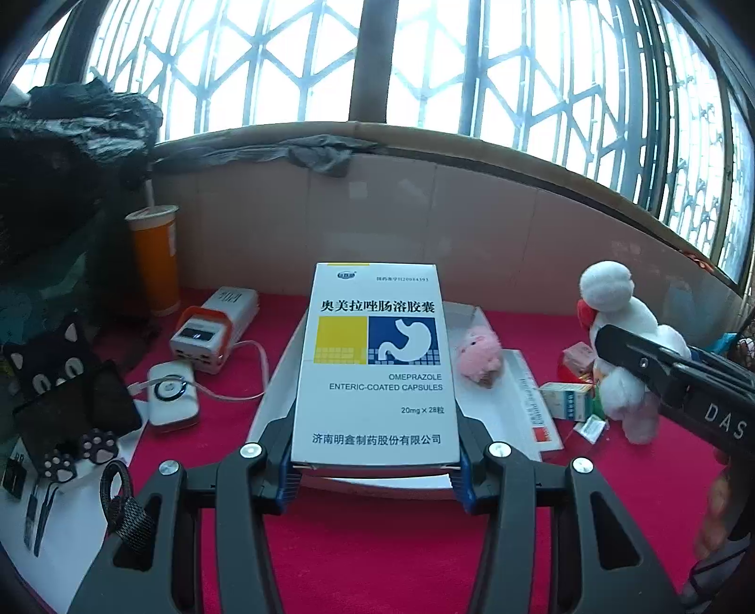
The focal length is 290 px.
[request] In a mirror-image copy of this picture, where would the power bank be relative to the pink plush pig: right or left?
(A) left
(B) right
[reply] (B) right
[request] If the orange cup were nudged slightly rightward in the image, would it get farther sideways from the pink plush pig?
(A) no
(B) yes
[reply] (A) no
[request] Which way should I slide the crop box to centre the orange cup, left or right?
(A) left
(B) right
[reply] (A) left
